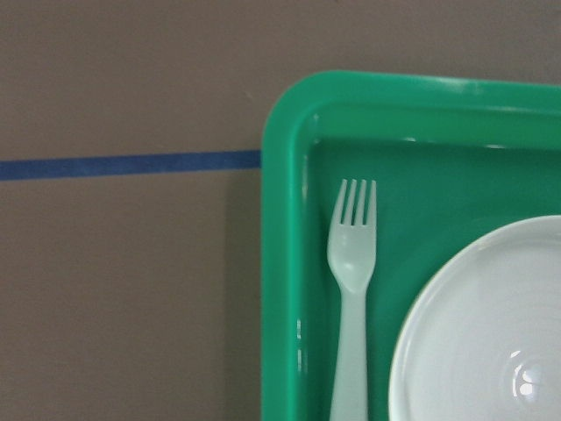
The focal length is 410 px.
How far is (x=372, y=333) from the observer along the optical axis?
0.233m

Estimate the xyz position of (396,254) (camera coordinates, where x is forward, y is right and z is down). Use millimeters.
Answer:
(235, 67, 24)

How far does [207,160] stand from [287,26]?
9.6 centimetres

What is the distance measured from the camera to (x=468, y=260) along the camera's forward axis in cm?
22.6

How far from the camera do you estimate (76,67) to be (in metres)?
0.247

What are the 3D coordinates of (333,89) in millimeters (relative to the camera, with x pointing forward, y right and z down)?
(202, 26, -61)

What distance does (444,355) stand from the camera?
8.99 inches

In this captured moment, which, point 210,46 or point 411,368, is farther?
point 210,46

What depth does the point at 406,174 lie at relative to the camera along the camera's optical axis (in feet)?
0.767

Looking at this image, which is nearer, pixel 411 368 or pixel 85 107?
pixel 411 368

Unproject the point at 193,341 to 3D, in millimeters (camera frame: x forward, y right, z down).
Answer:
(241, -52, 76)

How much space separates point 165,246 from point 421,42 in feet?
0.661

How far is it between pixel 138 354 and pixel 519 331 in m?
0.219

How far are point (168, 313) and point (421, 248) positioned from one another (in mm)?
152

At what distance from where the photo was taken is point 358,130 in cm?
22.1

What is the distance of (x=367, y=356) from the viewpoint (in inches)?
9.12

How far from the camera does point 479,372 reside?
0.229 metres

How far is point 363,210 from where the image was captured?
226 mm

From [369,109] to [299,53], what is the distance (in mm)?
72

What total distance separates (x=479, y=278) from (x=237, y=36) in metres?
0.202
